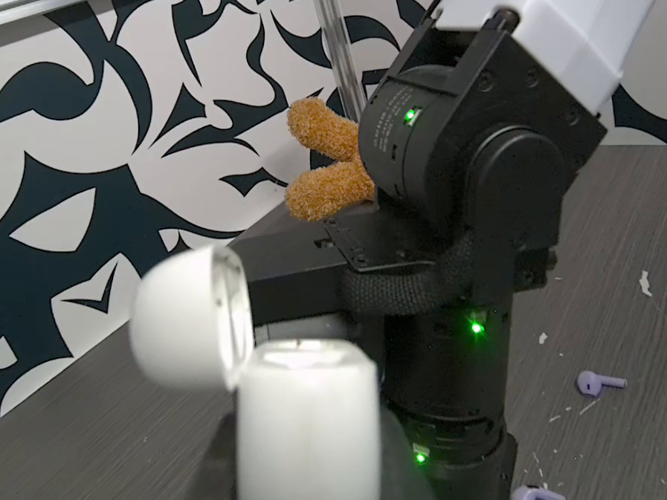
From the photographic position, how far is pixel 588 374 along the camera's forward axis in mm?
414

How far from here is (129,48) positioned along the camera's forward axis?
67.8cm

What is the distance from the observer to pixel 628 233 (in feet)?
1.781

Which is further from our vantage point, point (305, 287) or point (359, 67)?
point (359, 67)

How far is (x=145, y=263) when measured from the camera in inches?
29.50

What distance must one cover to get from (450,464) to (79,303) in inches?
24.05

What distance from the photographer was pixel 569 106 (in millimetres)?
172

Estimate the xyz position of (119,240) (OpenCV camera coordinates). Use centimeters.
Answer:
(-31.1, -1.7, 71.3)

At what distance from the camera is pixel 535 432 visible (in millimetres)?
398

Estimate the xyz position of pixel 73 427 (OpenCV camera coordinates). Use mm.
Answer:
(-276, 171, 548)

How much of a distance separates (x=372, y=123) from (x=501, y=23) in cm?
6.4

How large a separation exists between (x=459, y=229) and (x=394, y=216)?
46 millimetres

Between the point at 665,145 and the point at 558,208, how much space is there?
60.6cm

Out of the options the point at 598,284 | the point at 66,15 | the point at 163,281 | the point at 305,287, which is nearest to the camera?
the point at 163,281

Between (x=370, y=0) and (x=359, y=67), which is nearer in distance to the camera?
(x=370, y=0)

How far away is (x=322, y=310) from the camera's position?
187 mm

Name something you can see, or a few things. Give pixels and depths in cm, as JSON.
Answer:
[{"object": "purple earbud", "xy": [600, 382], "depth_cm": 40.9}, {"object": "charging case", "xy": [307, 469], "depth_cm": 6.8}]

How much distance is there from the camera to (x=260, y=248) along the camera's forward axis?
7.79 inches
